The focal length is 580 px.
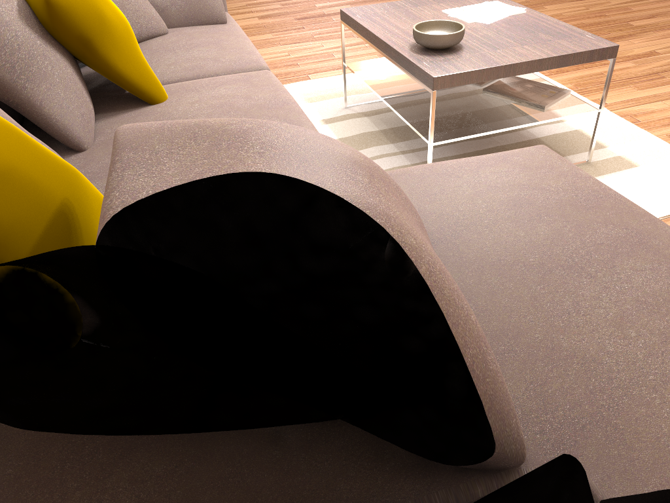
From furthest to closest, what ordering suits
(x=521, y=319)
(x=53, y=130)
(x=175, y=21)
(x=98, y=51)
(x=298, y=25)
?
(x=298, y=25)
(x=175, y=21)
(x=98, y=51)
(x=53, y=130)
(x=521, y=319)

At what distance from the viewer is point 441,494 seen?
0.88 meters

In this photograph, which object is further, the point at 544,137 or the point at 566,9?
the point at 566,9

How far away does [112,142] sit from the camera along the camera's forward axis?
188cm

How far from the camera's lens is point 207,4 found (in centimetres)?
288

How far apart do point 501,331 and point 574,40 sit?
1.88 metres

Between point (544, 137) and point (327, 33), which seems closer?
point (544, 137)

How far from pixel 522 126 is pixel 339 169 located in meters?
1.78

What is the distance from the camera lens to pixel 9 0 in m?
1.75

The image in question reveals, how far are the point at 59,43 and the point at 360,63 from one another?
1.72 meters

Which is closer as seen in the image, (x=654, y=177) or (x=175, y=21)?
(x=654, y=177)

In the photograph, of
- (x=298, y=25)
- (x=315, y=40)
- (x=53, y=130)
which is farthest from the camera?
(x=298, y=25)

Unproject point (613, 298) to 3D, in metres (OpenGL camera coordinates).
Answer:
(0.56, -0.09, -1.16)

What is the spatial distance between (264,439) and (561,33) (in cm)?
236

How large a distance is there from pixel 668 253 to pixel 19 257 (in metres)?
1.33

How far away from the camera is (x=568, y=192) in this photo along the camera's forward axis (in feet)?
4.94

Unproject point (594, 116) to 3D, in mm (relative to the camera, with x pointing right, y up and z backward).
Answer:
(1410, 734, -3153)

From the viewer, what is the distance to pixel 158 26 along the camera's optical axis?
2.72m

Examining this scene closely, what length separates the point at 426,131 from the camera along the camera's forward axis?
251 cm

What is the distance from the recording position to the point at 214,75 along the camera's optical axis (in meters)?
2.40

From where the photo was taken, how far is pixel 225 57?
2.53 m

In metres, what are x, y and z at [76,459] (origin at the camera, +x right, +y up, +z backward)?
(-0.42, -0.33, -0.93)

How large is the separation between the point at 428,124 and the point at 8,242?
6.24 ft
